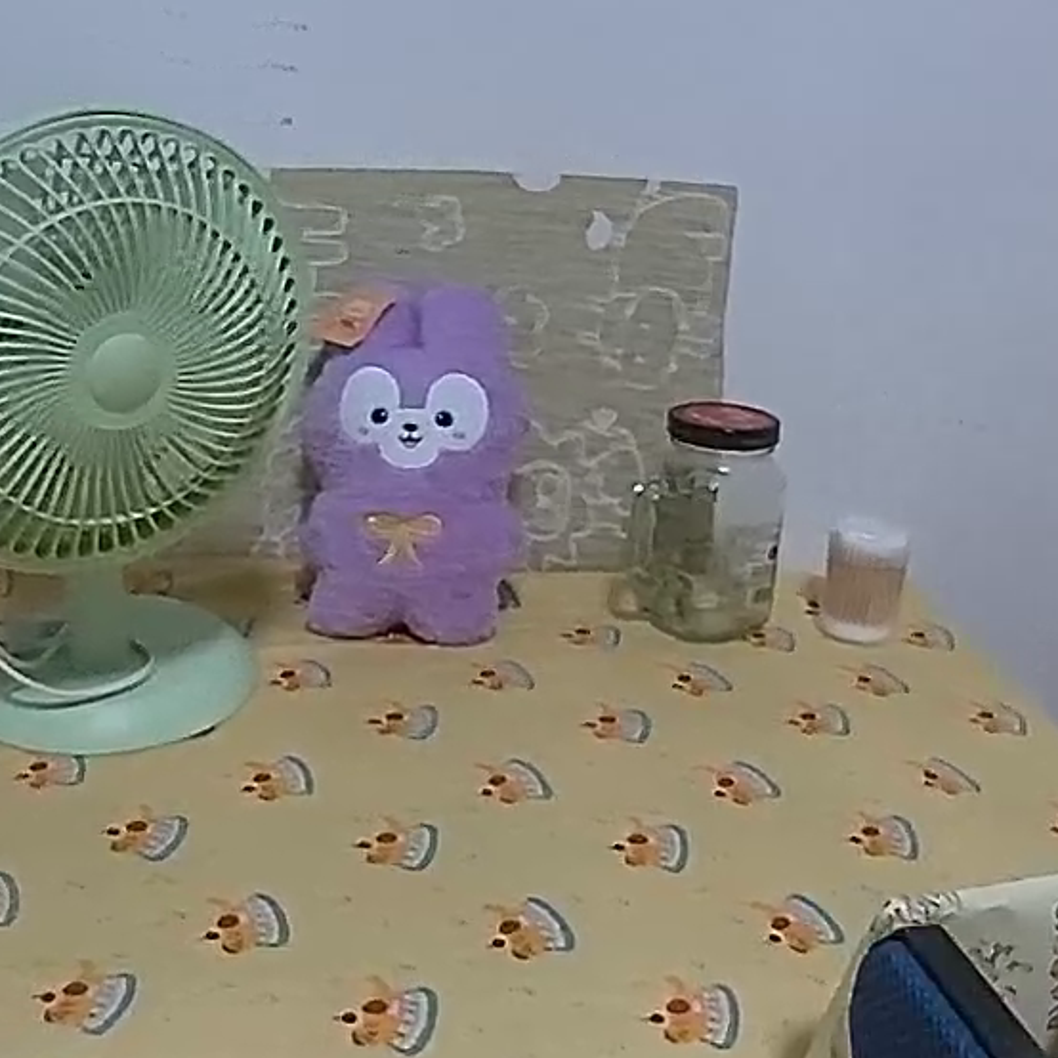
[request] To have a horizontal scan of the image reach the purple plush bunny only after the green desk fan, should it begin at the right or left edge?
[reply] Left
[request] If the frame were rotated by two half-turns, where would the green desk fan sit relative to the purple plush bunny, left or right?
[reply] Left
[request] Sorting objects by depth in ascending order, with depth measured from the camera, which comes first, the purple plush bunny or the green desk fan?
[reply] The green desk fan
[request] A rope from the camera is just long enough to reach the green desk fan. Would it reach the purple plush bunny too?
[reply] No
